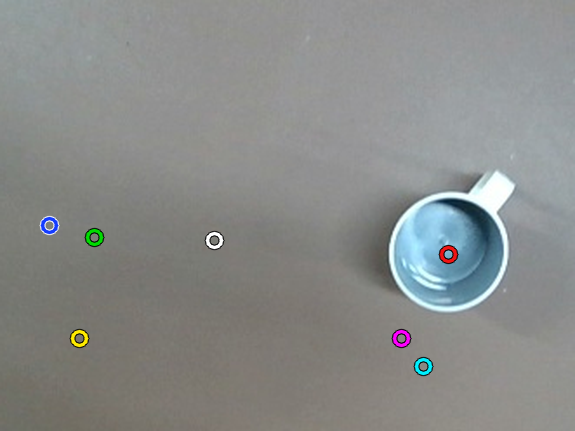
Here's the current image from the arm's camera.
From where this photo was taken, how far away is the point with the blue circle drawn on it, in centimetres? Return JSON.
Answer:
{"result_cm": 61.7}
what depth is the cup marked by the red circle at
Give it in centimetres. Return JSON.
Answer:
{"result_cm": 54.0}
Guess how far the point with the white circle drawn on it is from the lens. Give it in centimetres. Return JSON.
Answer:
{"result_cm": 58.9}
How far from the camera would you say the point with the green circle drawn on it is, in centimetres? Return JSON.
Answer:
{"result_cm": 61.0}
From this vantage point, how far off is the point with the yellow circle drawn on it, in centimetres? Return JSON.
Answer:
{"result_cm": 61.8}
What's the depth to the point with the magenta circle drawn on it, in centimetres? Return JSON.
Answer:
{"result_cm": 56.3}
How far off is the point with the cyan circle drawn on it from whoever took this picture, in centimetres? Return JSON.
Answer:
{"result_cm": 56.0}
